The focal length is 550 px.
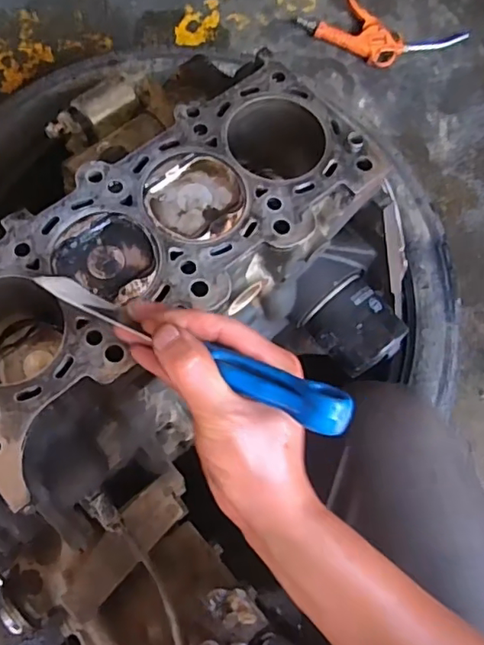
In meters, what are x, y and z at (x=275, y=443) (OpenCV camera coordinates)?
(0.017, 0.066, 0.299)

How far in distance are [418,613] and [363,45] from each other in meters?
0.753

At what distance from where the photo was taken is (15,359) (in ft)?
1.411

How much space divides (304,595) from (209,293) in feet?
0.633

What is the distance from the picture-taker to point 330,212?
1.413 ft

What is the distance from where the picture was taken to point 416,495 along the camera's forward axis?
1.480 ft

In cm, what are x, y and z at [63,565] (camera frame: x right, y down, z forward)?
(-14.9, 20.3, 44.1)

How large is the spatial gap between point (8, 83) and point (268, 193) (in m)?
0.552

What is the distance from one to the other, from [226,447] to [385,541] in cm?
22.0

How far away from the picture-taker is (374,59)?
820 millimetres

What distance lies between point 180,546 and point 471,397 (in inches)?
19.43

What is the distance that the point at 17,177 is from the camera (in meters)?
0.604

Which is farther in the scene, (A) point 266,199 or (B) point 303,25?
(B) point 303,25

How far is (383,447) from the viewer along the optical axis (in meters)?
0.463

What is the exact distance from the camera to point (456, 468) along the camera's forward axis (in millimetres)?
474

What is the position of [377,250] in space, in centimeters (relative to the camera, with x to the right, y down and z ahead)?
(11.4, -6.0, 48.3)

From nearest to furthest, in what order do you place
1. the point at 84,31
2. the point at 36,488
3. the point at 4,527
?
the point at 36,488 < the point at 4,527 < the point at 84,31

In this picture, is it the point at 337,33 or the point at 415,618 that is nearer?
the point at 415,618

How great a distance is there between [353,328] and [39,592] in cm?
34.0

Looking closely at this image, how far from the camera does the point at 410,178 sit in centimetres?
65.6

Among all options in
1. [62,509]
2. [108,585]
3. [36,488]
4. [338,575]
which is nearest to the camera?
[338,575]

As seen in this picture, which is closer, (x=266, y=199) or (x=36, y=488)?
(x=36, y=488)

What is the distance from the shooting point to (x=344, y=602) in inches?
12.09
